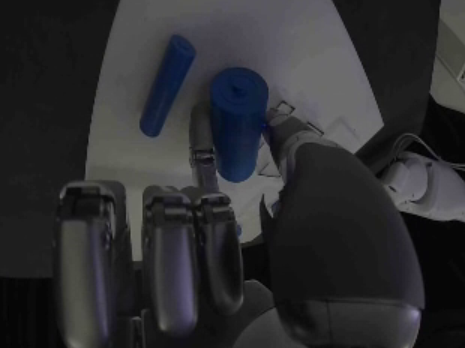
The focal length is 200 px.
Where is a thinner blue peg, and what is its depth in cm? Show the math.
Position in the image: (165, 83)
Endpoints: (147, 136), (185, 40)
Size in the image = √((185 - 147)² + (136 - 40)²) = 103 px
Real size ≈ 5.2 cm
Distance from the camera = focal length × real size / size in the image = 200 × 5.2 / 103 = 10.1 cm
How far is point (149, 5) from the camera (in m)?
0.078
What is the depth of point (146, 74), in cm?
10.2
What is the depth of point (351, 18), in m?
0.129
